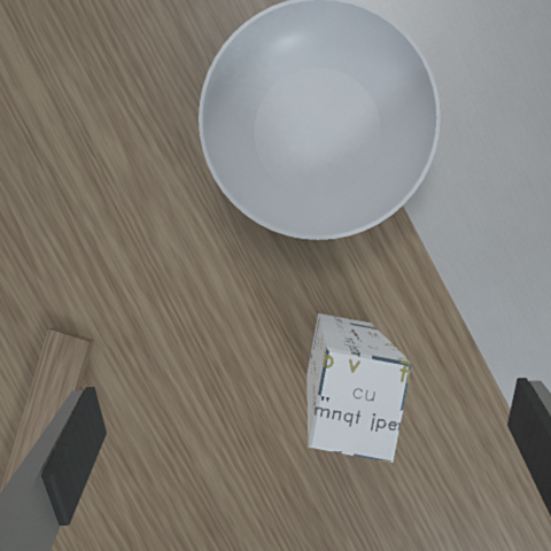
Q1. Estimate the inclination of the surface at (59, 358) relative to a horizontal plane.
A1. 0 deg

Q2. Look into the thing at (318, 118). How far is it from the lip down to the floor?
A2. 21 millimetres

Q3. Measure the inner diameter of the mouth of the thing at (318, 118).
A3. 84 millimetres

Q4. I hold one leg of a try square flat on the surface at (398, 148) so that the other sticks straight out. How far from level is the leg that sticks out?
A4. 57 deg

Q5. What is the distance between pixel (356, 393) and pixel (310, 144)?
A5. 115 millimetres

